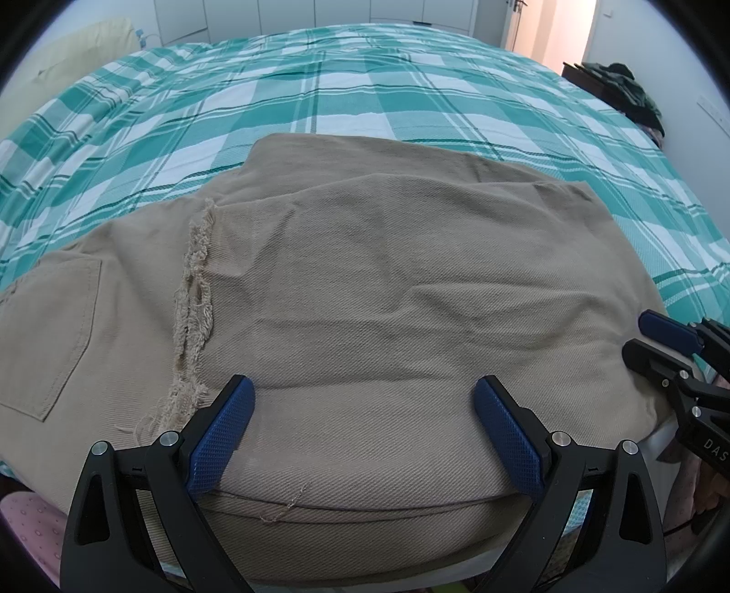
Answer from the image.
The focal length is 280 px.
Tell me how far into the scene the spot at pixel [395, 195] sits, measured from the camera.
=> 5.8 inches.
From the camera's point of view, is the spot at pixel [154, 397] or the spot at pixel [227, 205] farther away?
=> That would be the spot at pixel [227, 205].
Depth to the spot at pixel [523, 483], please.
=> The camera is 2.4 inches from the spot at pixel [523, 483].
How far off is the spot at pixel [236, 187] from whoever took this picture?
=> Approximately 6.7 inches.
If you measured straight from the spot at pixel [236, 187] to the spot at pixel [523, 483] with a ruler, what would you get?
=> approx 8.6 inches
